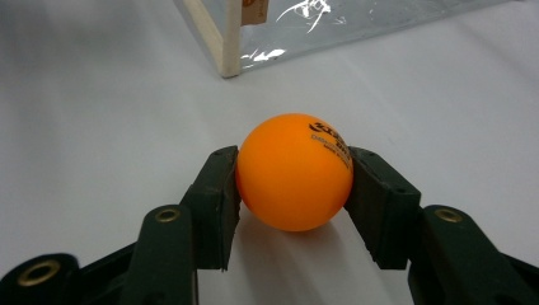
How wide must the gripper open to fit around the orange ball? Answer in inches. Answer in JSON.
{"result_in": 1.2}
How far back from the lens is the orange ball? Answer in inches. Answer in JSON.
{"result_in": 2.6}
